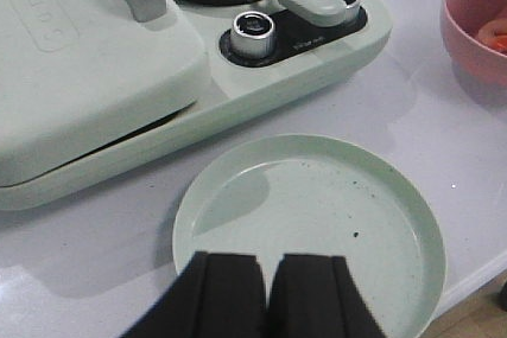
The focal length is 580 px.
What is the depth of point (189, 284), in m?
0.10
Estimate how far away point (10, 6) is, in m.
0.39
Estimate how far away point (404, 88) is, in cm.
52.5
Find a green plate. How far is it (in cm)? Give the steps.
Location: (284, 195)
Edges: (192, 181), (444, 271)
Size in pixels = sqrt((444 - 192)^2 + (271 - 181)^2) = 268 px
Actual size ≈ 18.3 cm
Depth = focal length * actual size / size in pixels = 580 * 18.3 / 268 = 39.6 cm
